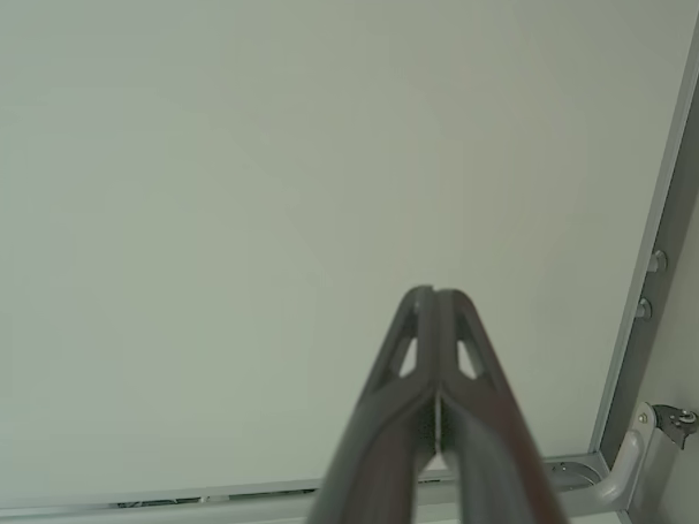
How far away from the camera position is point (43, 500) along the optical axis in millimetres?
1002

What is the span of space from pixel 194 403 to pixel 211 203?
0.338 metres

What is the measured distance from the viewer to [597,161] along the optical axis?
70.1cm

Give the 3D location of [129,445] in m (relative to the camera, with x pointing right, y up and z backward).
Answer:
(-0.346, -0.291, -0.942)

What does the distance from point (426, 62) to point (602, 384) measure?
0.602 meters

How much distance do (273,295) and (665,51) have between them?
58.6cm

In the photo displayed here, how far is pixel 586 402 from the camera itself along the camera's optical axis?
920mm

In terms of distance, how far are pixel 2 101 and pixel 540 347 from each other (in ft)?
2.532

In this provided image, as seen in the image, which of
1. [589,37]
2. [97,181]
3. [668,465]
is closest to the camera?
[589,37]

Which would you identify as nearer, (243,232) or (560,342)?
(243,232)

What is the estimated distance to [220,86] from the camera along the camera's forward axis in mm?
661

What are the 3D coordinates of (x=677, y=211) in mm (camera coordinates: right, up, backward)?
(489, 76, -795)

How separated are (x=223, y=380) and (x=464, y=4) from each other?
0.613 m

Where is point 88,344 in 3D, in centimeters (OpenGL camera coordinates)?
(-36.2, -11.6, -83.5)

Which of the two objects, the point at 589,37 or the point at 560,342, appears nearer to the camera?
the point at 589,37

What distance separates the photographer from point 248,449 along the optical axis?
94.6 cm

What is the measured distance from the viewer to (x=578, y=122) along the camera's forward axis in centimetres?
67.5

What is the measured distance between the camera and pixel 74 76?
653mm

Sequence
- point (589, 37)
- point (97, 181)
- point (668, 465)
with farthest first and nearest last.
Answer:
point (668, 465) > point (97, 181) > point (589, 37)

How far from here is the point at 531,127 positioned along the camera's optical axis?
2.233 ft

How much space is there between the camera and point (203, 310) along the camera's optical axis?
808mm

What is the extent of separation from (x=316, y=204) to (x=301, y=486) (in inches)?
20.54

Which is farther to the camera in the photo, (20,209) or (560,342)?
(560,342)
